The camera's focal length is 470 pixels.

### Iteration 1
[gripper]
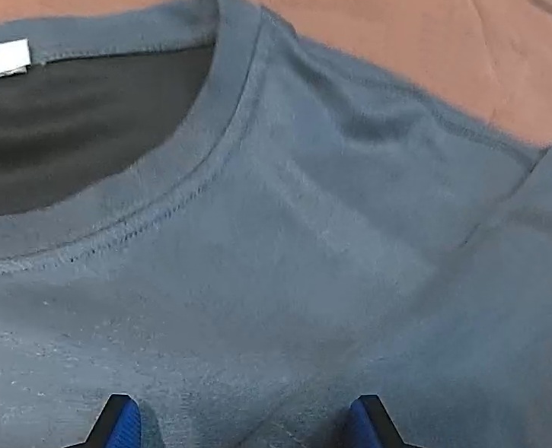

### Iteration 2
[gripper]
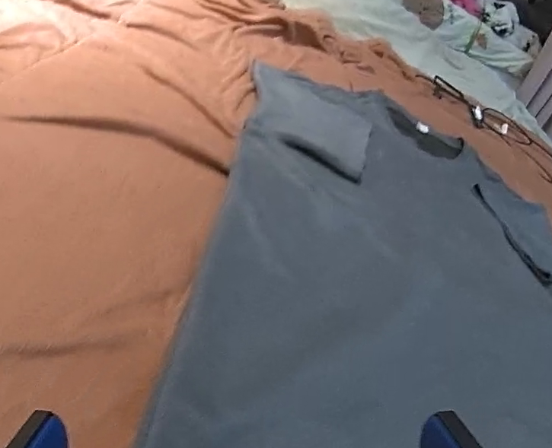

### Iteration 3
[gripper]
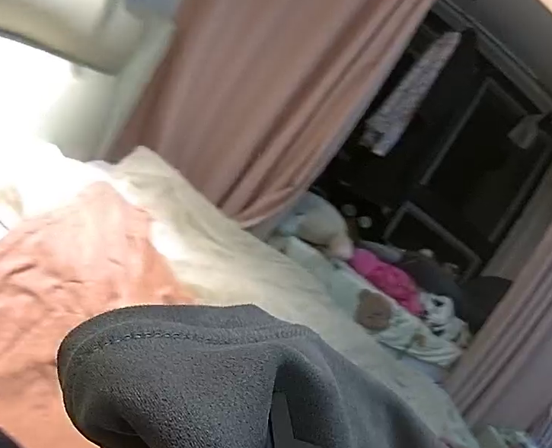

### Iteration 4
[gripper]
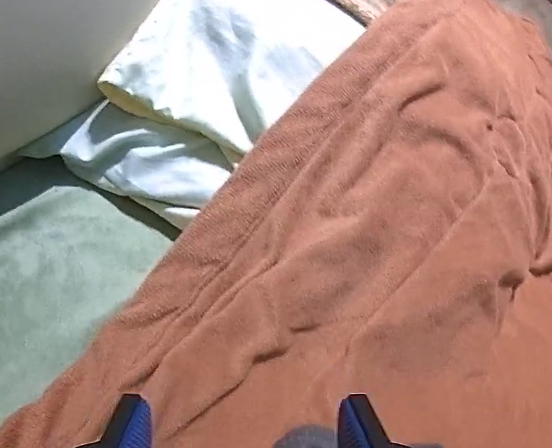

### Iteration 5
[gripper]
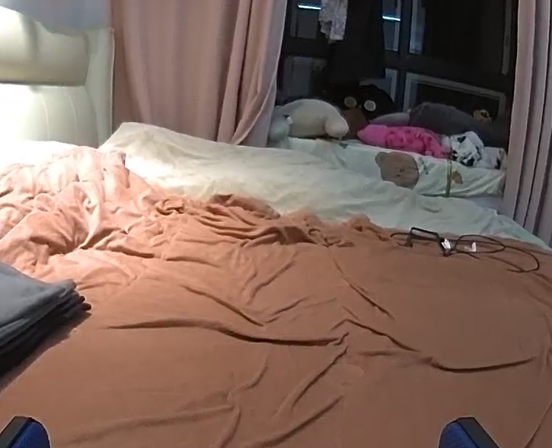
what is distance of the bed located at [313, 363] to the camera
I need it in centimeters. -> 58.7
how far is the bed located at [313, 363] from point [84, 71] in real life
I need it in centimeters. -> 162.0
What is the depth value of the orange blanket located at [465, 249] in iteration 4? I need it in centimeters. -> 31.7
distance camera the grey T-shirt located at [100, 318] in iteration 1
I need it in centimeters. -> 11.9
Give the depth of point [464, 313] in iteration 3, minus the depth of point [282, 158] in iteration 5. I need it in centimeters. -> 58.3
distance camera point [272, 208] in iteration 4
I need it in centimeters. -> 29.9
